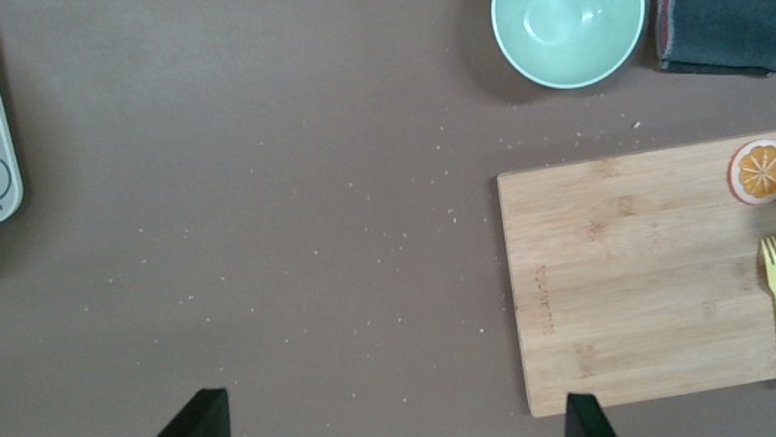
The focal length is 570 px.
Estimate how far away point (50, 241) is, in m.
0.521
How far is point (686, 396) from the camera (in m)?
0.558
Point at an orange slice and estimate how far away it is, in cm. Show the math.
Location: (763, 166)
Endpoints: (761, 140), (761, 202)
Size in the image = 202 - 140 = 62 px
Actual size: about 5.6 cm
Distance = focal length * actual size / size in the image = 570 * 5.6 / 62 = 51.5 cm
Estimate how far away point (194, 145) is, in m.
0.508
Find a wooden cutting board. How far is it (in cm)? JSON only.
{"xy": [645, 303], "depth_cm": 52.8}
